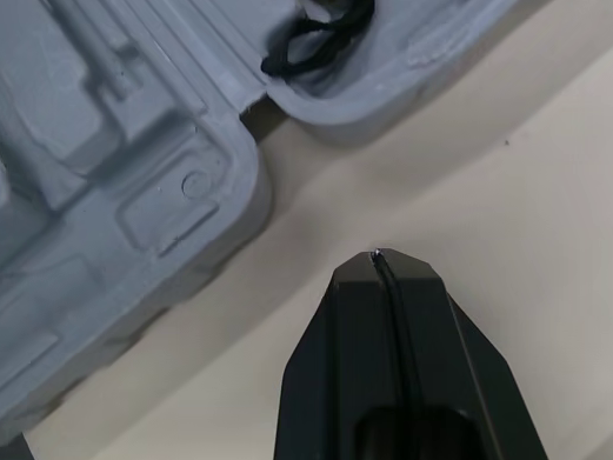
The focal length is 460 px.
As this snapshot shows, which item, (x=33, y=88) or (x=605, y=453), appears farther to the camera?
(x=33, y=88)

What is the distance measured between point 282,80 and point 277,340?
0.06m

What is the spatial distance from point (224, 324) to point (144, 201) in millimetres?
36

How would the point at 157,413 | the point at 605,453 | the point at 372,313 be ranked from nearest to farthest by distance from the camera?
the point at 372,313, the point at 605,453, the point at 157,413

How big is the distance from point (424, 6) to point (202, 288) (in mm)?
89

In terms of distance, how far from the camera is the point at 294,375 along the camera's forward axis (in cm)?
6.6

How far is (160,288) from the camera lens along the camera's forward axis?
99mm

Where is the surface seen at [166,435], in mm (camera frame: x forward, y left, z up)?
(113, 33, -49)

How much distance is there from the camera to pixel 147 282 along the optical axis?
0.10 metres

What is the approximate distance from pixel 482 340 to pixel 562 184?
5.8 cm

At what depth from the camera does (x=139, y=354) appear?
0.389 feet

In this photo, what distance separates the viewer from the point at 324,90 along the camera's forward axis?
0.11 meters

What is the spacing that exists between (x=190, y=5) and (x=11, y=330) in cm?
9.2

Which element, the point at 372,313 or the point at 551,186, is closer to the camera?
the point at 372,313

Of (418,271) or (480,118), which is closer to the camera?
(418,271)

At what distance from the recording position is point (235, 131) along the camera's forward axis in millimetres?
101

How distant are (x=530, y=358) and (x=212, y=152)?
8.9cm

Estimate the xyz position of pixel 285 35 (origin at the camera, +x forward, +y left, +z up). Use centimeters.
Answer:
(10.8, 0.5, 4.6)

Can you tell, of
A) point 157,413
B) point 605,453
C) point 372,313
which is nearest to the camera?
point 372,313

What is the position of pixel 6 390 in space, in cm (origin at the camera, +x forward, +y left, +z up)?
(10.1, 6.3, -3.4)

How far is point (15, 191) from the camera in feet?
0.38

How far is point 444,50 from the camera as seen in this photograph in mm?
96

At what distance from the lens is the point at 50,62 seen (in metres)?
0.12
